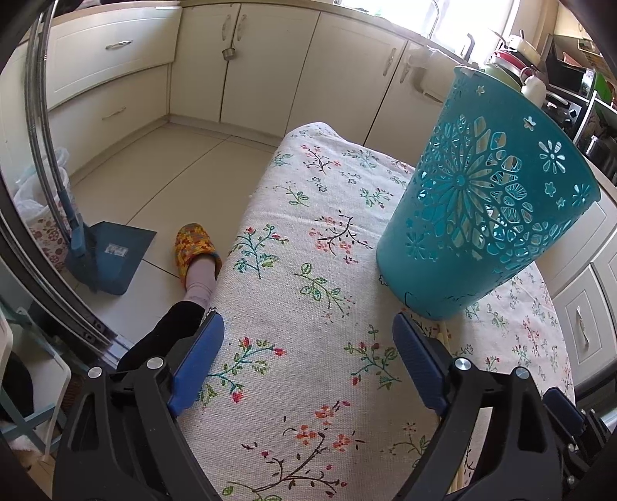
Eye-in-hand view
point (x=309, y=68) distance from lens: 0.787m.
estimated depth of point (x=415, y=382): 0.082m.
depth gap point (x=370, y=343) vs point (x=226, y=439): 0.058m.
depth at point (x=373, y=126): 0.916m.
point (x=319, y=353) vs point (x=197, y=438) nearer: Point (x=197, y=438).
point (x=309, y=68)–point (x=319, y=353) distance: 1.057m.
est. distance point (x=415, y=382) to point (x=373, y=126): 1.056m.
